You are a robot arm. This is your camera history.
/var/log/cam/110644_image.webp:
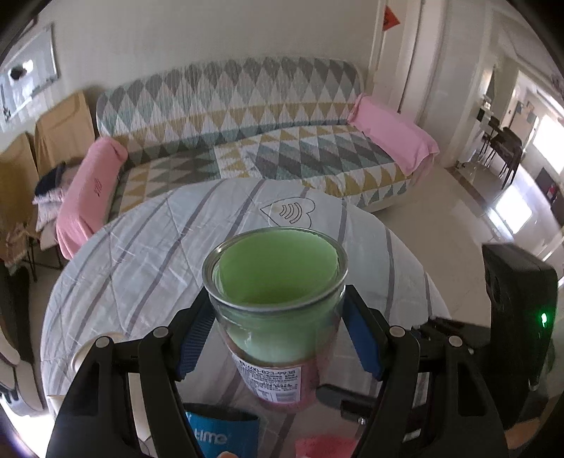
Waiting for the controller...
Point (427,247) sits 1130 millimeters from the camera.
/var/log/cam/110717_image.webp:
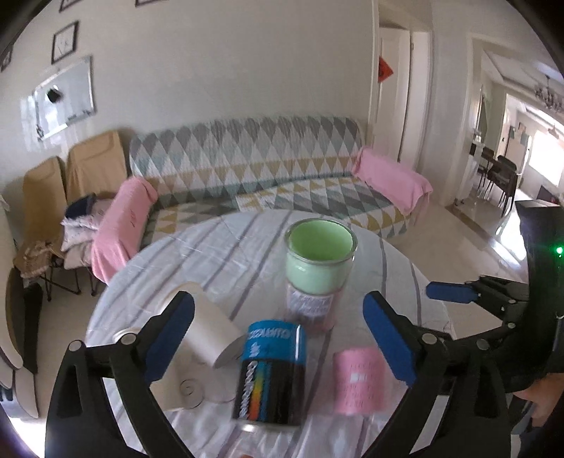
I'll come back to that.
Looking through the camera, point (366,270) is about 323 millimeters away.
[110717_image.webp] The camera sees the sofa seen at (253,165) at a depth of 1246 millimeters.
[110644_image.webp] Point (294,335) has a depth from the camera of 86 millimeters.
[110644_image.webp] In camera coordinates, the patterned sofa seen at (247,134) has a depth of 1070 millimeters.
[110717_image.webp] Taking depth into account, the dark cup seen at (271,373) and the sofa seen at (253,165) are 1212 millimeters apart.
